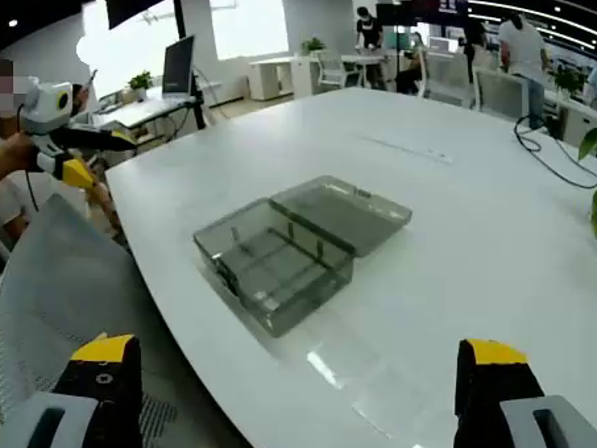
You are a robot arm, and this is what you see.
quick q: the box @ (285,303) farther from cam than the spot at (314,129)? (yes/no)
Answer: No.
Could you estimate how far the spot at (348,0) is from the camera?
Answer: Somewhere near 483 cm.
Distance to the spot at (413,3) exceeds distance to the spot at (161,273) by how much?
Answer: 157 cm behind.
